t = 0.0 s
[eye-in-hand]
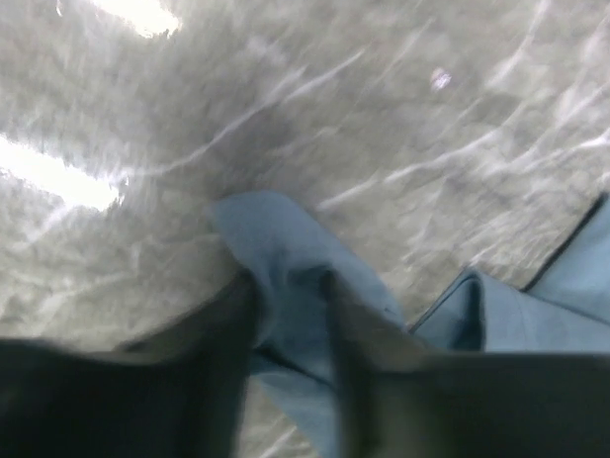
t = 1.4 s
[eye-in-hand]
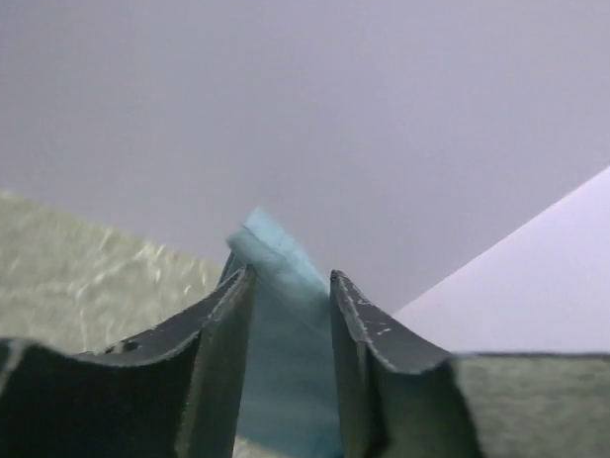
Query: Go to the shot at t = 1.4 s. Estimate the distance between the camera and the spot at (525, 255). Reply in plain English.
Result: 89.7 cm or so.
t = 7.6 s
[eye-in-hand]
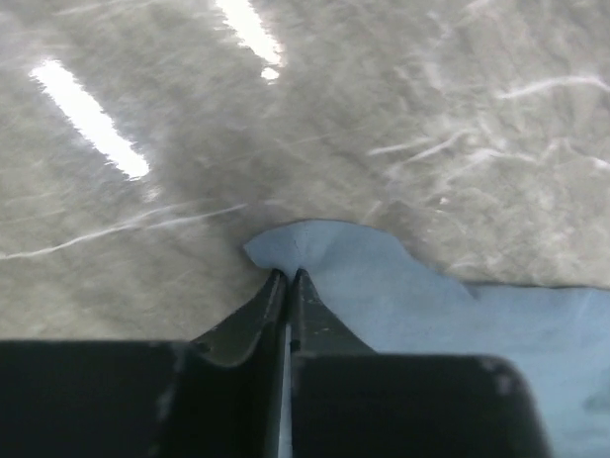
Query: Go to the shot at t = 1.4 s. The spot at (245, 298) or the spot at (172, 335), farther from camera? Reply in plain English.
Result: The spot at (245, 298).
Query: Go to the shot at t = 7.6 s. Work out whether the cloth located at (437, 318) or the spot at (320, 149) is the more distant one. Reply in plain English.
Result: That would be the cloth located at (437, 318).
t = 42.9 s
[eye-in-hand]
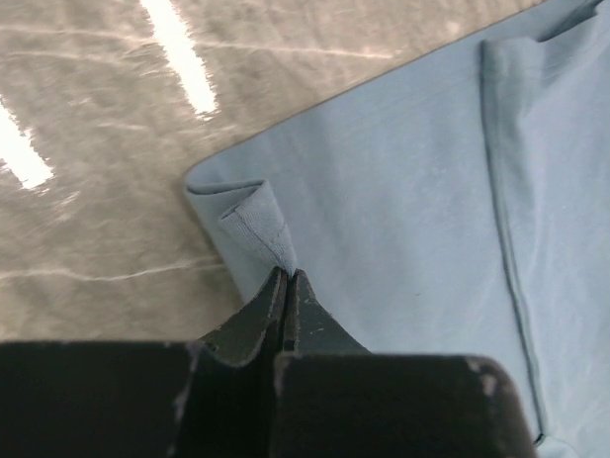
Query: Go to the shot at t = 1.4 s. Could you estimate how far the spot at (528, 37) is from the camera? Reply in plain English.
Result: Close to 59.2 cm.
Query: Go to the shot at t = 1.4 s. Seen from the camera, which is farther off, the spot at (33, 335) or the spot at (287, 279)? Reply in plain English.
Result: I think the spot at (33, 335).
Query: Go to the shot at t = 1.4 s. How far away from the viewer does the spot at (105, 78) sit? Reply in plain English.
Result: The camera is 53.2 cm from the spot at (105, 78).
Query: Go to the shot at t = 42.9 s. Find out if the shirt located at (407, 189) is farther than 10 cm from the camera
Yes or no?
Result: yes
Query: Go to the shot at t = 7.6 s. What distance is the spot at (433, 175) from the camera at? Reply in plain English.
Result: Depth: 15.2 cm.
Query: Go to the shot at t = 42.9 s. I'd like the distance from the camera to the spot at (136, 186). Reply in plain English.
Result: Looks like 17.4 cm.
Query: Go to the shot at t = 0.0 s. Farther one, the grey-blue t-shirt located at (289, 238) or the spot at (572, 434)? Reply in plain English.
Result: The grey-blue t-shirt located at (289, 238) is farther.
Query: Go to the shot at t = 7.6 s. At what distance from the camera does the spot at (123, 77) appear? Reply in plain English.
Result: Somewhere near 11.8 cm.
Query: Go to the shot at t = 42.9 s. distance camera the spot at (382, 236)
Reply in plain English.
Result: 23.9 cm from the camera.
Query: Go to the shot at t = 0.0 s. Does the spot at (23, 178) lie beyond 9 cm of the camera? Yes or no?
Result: yes
